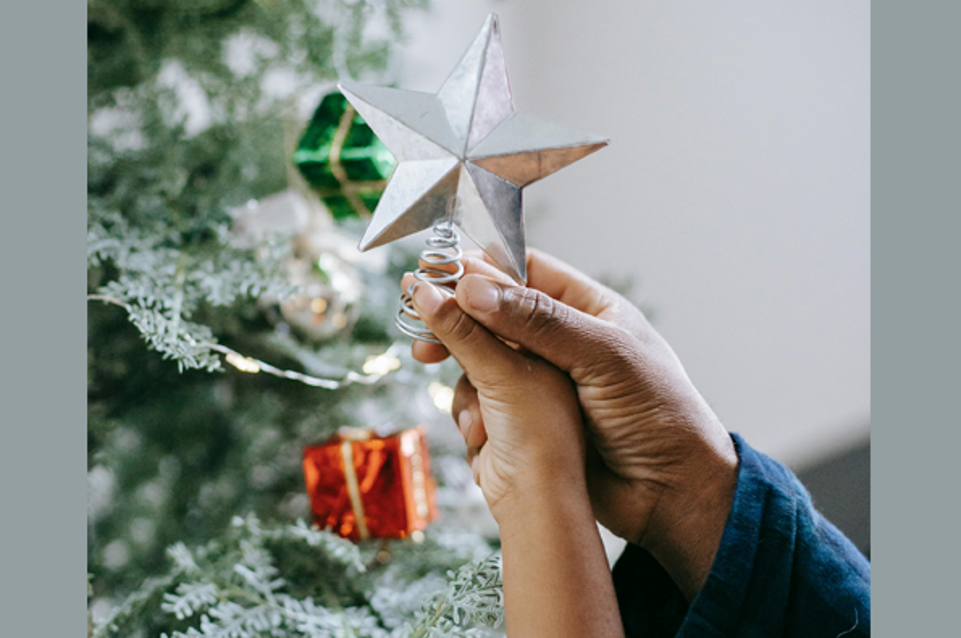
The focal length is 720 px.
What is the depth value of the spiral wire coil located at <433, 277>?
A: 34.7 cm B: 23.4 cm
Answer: A
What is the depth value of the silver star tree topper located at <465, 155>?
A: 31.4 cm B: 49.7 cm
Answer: A
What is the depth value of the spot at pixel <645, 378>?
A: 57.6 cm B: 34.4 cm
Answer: B
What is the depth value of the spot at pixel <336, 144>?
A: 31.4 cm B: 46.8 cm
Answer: B
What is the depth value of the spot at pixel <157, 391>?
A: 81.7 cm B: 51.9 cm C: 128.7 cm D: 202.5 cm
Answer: B
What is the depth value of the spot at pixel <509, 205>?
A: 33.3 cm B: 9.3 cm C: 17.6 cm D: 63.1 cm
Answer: A
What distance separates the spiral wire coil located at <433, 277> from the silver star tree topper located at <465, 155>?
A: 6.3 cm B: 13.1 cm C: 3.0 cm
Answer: A
